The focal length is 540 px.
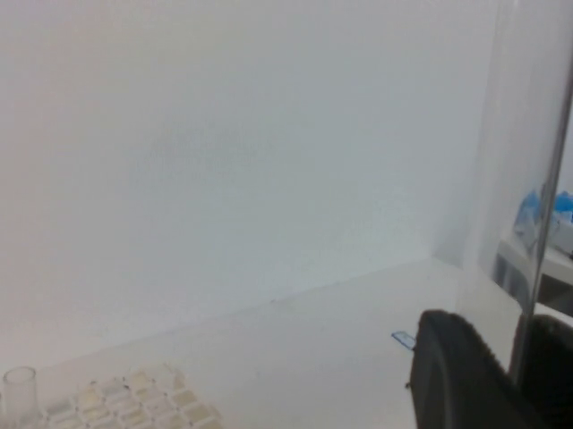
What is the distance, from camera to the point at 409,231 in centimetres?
82.4

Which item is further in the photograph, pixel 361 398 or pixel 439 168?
pixel 439 168

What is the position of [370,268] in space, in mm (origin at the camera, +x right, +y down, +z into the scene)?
(132, 69, 801)

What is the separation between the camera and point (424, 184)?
0.812m

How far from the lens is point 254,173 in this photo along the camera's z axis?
62.9cm

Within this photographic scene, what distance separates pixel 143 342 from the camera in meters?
0.606

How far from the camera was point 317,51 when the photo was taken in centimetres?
62.8

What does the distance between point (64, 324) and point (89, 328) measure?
0.026 m

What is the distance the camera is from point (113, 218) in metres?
0.545

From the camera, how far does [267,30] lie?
583mm

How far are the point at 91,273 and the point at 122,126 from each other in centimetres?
15.2

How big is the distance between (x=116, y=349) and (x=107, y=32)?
0.324 m

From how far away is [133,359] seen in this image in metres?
0.571

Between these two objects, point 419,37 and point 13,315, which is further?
point 419,37

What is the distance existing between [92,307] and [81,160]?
155mm

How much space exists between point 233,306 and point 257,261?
0.063m

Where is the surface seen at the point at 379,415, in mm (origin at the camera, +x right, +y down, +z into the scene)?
(92, 181, 509)

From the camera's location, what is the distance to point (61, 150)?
498 mm

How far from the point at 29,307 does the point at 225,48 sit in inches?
12.61

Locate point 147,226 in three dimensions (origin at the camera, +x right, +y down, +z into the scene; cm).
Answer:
(-14.0, 0.5, 57.0)
